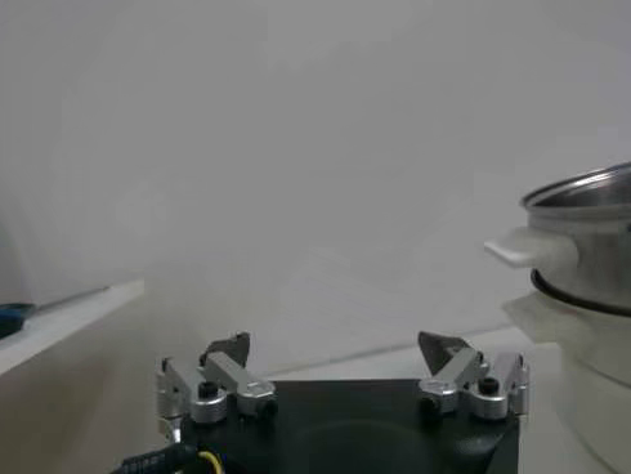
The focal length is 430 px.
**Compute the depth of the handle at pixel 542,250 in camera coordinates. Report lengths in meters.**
I'd estimate 0.302 m.

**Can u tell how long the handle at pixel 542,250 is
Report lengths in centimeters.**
Around 7.2 cm long.

